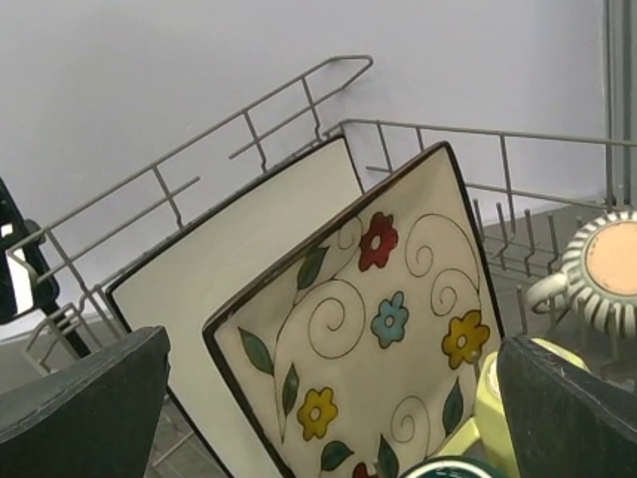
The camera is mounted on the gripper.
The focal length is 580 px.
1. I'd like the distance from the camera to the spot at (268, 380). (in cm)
31.7 cm or so.
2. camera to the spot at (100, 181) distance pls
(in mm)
About 781 mm from the camera.
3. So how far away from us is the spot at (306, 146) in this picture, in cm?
I'd say 74.7 cm.
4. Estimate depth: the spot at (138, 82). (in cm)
71.5 cm, roughly.
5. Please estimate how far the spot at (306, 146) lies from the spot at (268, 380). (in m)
Close to 0.472 m.
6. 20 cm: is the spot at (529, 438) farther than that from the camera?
No.
